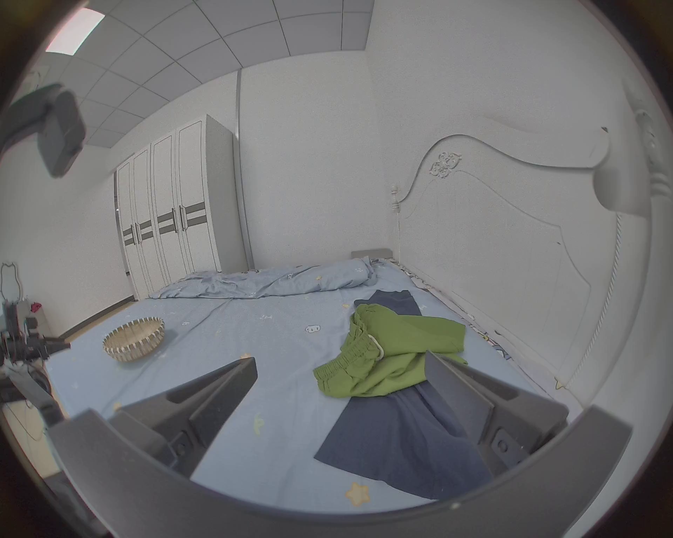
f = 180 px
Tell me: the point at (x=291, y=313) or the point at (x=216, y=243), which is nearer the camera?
point at (x=291, y=313)
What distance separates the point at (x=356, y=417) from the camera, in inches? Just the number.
11.0
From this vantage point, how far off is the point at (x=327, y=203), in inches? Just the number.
71.8
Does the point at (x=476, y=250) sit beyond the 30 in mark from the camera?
No
